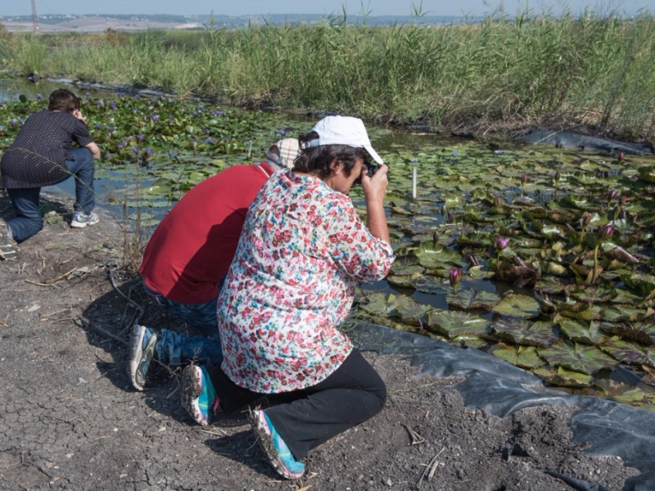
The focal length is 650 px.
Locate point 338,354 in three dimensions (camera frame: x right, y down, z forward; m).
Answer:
(0.03, 0.34, 2.02)

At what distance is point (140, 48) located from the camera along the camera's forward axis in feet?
49.4

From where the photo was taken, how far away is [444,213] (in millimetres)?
4644

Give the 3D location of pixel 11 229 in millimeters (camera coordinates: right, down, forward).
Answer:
(-1772, -89, 3651)

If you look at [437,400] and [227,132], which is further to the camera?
[227,132]

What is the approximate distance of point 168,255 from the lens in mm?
2391

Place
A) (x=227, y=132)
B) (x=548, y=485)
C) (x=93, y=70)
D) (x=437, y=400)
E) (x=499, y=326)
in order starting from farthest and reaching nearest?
(x=93, y=70) → (x=227, y=132) → (x=499, y=326) → (x=437, y=400) → (x=548, y=485)

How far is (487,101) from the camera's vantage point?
8076 mm

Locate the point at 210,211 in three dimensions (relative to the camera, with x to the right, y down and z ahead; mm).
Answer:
(-425, -123, 2356)

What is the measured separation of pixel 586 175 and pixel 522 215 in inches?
56.1

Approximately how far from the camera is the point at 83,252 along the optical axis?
3590 millimetres

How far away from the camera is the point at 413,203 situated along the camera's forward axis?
495cm

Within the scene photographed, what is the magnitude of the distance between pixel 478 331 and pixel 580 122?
18.4 ft

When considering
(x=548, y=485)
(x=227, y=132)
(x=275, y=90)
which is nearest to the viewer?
(x=548, y=485)

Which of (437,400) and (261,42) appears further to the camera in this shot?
(261,42)

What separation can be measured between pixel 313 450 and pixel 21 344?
4.51 feet

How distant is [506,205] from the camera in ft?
15.2

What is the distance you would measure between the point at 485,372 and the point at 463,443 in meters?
0.46

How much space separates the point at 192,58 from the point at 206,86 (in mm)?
1588

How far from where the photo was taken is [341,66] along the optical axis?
9.49 metres

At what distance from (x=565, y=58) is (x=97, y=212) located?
562 centimetres

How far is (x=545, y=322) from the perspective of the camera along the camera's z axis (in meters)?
3.09

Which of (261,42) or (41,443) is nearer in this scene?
(41,443)
